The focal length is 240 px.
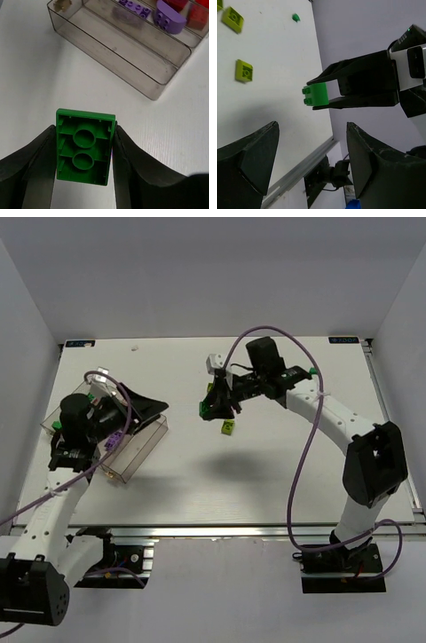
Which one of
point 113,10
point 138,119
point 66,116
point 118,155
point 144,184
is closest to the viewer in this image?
point 144,184

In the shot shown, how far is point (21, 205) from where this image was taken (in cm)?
7.1

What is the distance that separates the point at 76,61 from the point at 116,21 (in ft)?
0.332

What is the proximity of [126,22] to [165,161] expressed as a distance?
0.774 feet

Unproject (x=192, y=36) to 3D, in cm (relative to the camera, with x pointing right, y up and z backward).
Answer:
(15.9, 12.3, -43.2)

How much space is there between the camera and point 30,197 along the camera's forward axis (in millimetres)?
81

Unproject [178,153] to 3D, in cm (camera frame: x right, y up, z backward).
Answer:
(11.0, -7.3, -35.7)

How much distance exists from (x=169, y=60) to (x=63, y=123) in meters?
0.316

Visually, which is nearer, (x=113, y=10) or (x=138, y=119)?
(x=138, y=119)

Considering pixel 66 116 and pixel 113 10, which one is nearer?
pixel 66 116

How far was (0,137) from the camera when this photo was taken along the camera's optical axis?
1.183ft

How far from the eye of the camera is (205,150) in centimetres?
36.0

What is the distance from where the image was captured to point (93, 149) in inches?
5.43

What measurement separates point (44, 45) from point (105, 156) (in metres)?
0.333

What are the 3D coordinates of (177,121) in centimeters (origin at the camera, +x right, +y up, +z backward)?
(11.4, -2.7, -37.5)

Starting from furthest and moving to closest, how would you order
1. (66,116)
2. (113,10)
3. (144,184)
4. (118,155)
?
(113,10), (66,116), (118,155), (144,184)

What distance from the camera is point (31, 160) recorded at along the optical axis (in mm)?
88

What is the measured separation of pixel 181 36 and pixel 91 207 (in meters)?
0.328

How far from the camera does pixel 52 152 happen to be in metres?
0.120

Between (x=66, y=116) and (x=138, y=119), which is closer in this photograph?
(x=66, y=116)

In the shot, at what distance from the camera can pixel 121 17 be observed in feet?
1.317

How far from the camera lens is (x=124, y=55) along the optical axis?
1.365ft
